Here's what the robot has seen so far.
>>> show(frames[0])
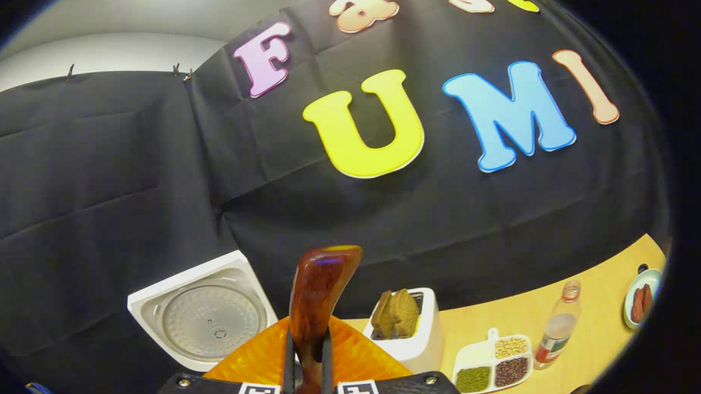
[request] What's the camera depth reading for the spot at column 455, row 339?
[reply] 45.0 cm
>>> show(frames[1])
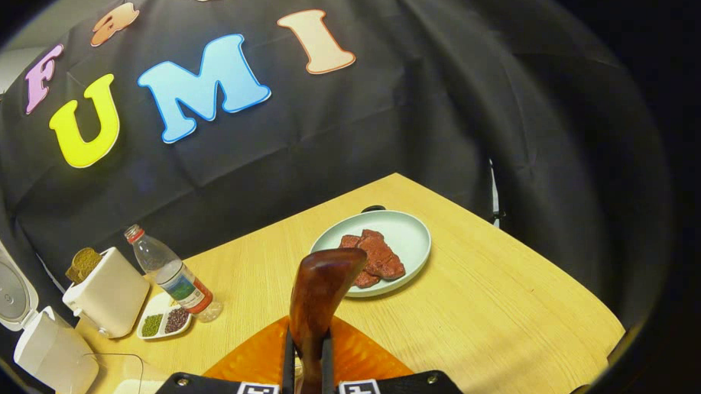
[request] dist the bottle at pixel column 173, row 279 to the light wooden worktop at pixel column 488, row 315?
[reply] 43.8 cm
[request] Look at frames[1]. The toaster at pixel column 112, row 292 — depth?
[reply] 30.0 cm
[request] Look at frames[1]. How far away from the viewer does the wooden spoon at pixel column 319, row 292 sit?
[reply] 9.2 cm
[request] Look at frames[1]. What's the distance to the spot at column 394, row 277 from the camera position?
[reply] 31.5 cm
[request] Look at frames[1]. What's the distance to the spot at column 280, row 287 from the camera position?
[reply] 38.4 cm
